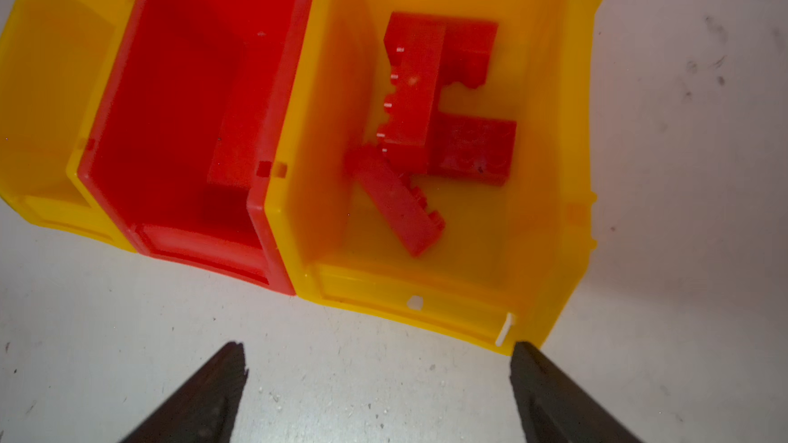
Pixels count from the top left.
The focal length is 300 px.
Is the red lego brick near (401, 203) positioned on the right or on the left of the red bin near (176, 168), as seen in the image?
right
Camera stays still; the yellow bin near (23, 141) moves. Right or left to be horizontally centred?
right
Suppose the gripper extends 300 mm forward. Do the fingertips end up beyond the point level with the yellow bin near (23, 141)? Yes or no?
yes
